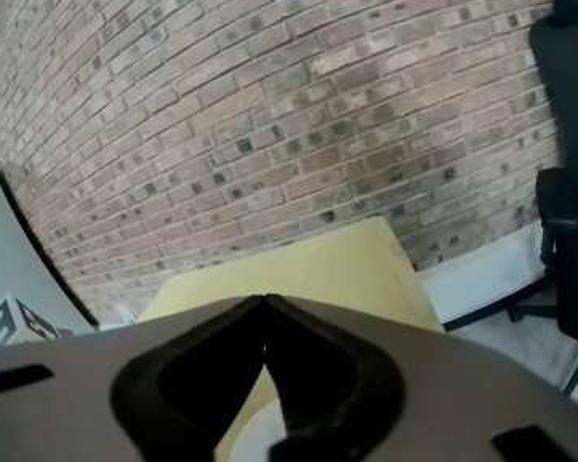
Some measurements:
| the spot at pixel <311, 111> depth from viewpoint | 0.583 metres |
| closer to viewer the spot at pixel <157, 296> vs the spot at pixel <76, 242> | the spot at pixel <157, 296> |
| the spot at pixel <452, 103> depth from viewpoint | 0.541 metres |
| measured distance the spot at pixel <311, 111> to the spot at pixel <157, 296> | 0.653 metres |
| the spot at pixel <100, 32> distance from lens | 0.457 metres |
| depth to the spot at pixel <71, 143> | 0.665 metres |
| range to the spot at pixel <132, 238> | 0.865 metres |
